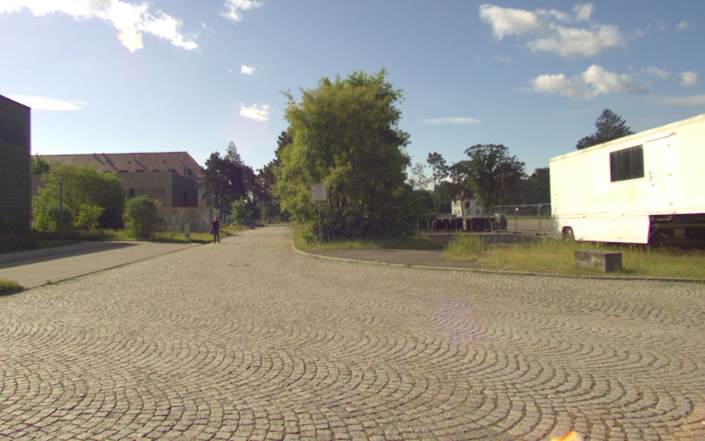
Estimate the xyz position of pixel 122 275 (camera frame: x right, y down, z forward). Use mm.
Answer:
(-6331, 1491, 14339)

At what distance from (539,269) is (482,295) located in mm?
4364

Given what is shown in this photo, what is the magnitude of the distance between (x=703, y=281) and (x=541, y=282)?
3.13m

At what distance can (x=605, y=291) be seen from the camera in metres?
11.0

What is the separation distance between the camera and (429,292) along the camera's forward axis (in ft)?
36.7

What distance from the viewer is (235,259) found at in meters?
20.2

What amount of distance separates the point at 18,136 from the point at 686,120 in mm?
41327

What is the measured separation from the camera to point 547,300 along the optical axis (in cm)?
1027

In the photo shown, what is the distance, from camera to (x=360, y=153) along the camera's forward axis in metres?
26.2

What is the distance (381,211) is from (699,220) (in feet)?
41.4

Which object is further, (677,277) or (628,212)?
(628,212)

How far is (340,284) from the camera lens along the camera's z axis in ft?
41.9

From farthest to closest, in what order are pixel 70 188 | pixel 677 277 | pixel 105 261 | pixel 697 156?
pixel 70 188, pixel 105 261, pixel 697 156, pixel 677 277

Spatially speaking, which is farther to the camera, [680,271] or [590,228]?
[590,228]

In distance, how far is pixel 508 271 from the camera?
576 inches

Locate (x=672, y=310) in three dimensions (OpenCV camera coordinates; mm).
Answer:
(4917, 1342, 9188)

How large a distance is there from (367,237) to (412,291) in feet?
49.1

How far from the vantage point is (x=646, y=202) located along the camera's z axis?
1733 centimetres

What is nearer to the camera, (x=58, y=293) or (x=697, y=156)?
(x=58, y=293)

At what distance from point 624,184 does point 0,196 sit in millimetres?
37789

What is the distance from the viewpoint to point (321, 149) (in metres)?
27.4

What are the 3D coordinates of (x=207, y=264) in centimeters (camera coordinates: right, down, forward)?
(-505, 148, 1838)

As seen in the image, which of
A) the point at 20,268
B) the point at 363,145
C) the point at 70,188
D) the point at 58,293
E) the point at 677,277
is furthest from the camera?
the point at 70,188
